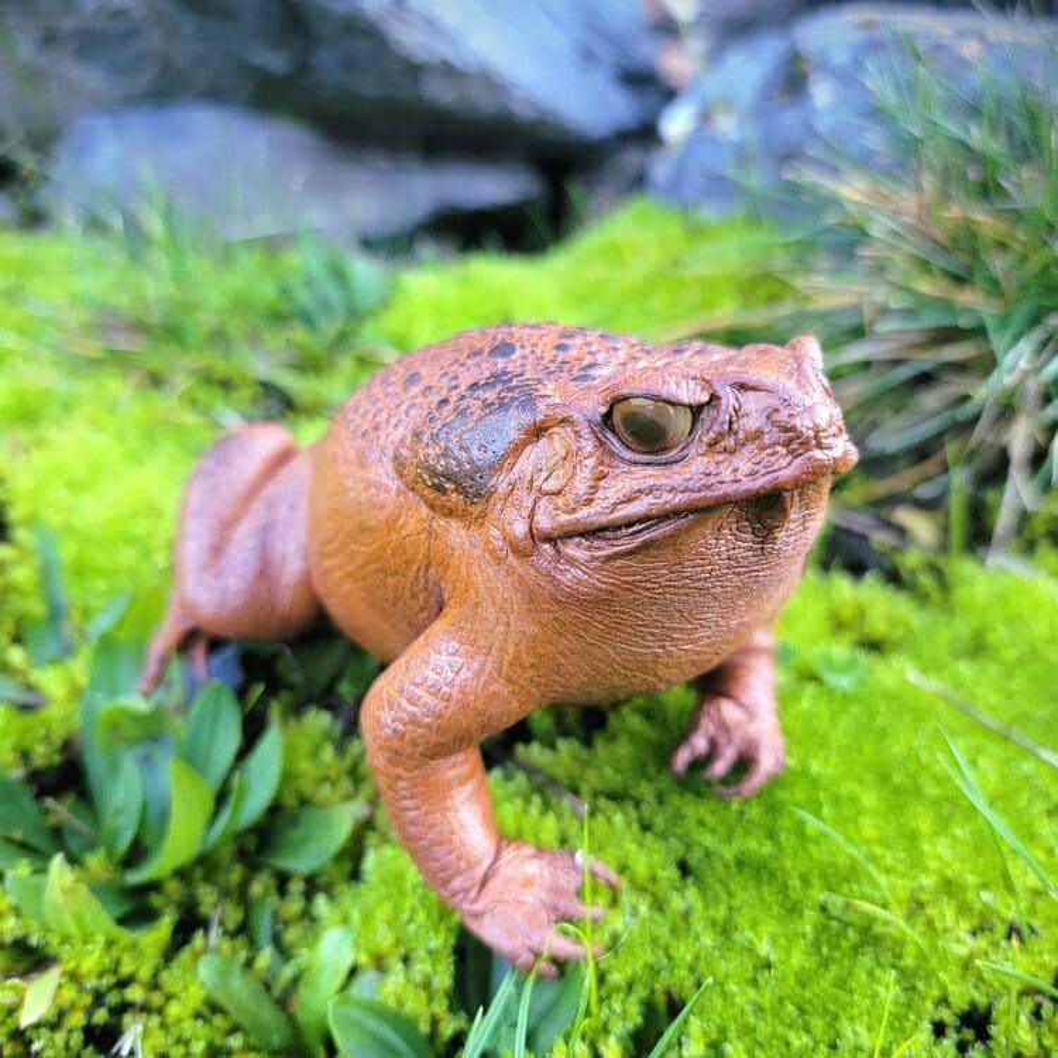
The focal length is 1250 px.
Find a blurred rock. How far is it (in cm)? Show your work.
Location: (263, 175)
Opposite edges: (55, 158), (538, 196)
Size in pixels = sqrt((538 - 55)^2 + (196 - 158)^2) = 484 px
Physical size ≈ 19.0 cm
Distance from the camera = focal length * physical size / size in pixels = 1250 * 19.0 / 484 = 49.1 cm
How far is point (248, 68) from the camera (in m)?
0.47
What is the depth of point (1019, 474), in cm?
26.3
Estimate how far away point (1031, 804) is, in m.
0.19
